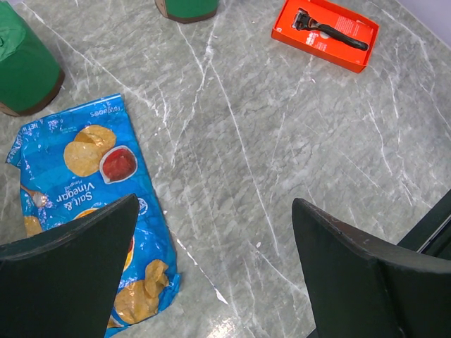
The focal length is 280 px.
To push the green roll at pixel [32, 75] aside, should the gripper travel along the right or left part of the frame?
left
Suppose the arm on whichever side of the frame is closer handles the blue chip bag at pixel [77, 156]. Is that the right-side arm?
no
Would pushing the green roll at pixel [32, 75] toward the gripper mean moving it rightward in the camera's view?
yes
